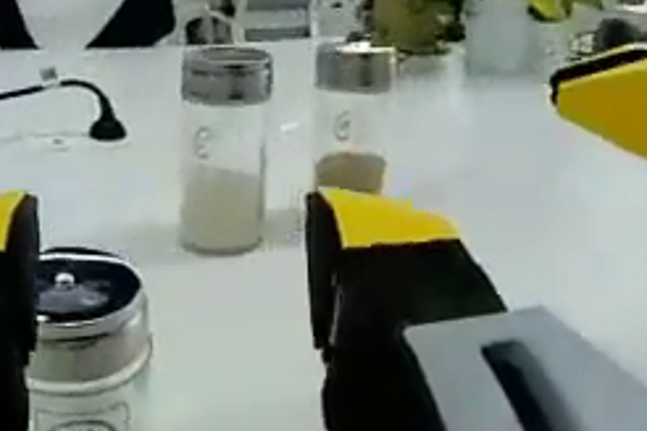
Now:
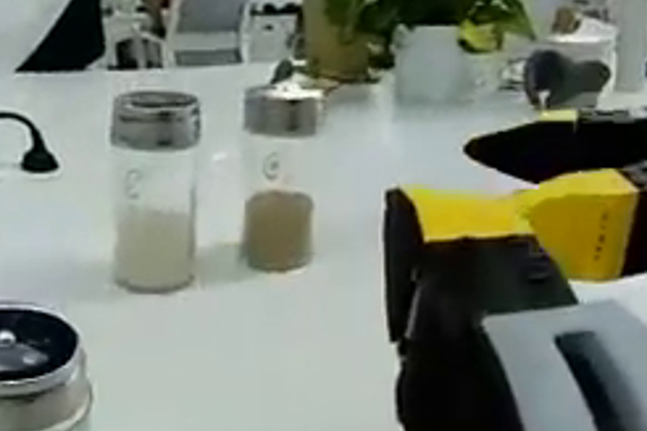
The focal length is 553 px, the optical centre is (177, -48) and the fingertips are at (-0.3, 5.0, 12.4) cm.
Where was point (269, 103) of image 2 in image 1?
[342, 58]
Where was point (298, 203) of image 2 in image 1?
[369, 164]
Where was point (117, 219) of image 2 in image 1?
[184, 179]
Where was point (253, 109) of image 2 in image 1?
[326, 64]
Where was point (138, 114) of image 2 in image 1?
[209, 66]
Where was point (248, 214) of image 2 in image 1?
[318, 176]
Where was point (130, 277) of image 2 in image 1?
[197, 239]
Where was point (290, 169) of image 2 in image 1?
[362, 129]
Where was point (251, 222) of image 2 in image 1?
[320, 183]
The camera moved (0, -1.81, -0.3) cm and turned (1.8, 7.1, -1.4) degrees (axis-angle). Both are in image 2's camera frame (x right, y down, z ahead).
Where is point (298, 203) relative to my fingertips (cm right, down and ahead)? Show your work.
Match in image 1: (369, 164)
Lens distortion: too large to triangulate
Depth by eye ~ 32.8 cm
Right of the camera ~ 7.9 cm
Down from the camera ~ 16.4 cm
Offset = (right, down, depth) - fingertips = (7.9, 16.4, 32.8) - (-0.3, 5.0, 12.4) = (8.2, 11.4, 20.4) cm
Between the fingers? no
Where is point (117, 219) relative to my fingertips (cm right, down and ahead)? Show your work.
Match in image 1: (184, 179)
Lens distortion: too large to triangulate
Depth by eye ~ 30.7 cm
Right of the camera ~ -3.7 cm
Down from the camera ~ 16.2 cm
Offset = (right, down, depth) - fingertips = (-3.7, 16.2, 30.7) - (-0.3, 5.0, 12.4) = (-3.4, 11.2, 18.3) cm
Between the fingers? no
